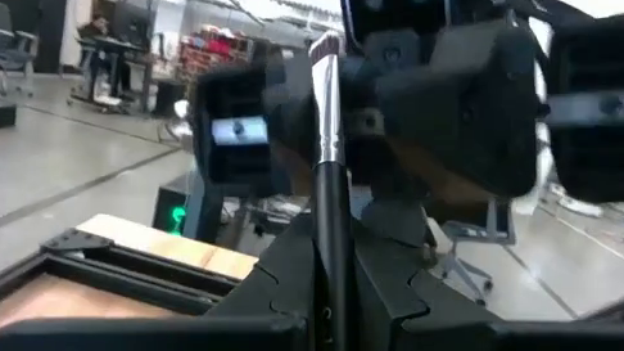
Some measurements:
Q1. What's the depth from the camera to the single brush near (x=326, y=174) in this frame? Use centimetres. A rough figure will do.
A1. 10 cm

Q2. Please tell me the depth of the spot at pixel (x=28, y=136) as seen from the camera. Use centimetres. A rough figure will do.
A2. 341 cm

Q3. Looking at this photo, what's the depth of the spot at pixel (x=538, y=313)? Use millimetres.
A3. 2646 mm

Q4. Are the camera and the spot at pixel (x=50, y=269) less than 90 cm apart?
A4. yes

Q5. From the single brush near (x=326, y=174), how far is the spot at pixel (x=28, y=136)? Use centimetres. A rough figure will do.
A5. 412 cm

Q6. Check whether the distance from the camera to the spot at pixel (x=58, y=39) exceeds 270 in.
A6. no

